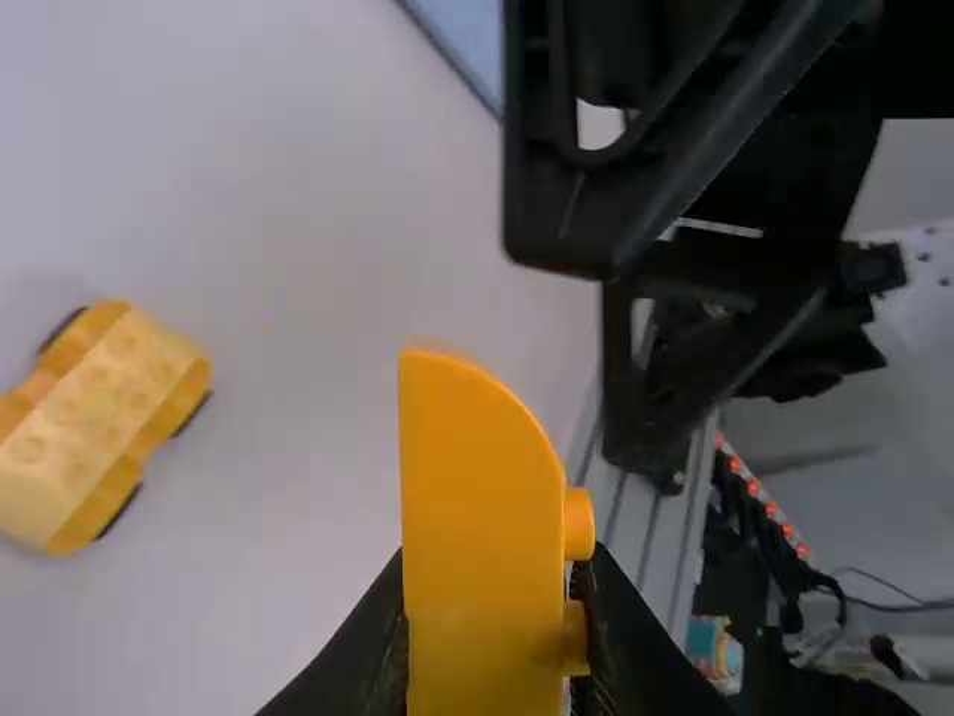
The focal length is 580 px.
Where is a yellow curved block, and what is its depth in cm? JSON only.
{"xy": [495, 522], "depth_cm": 6.8}
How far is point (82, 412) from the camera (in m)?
0.210
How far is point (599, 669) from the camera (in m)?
0.066
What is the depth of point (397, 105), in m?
0.413
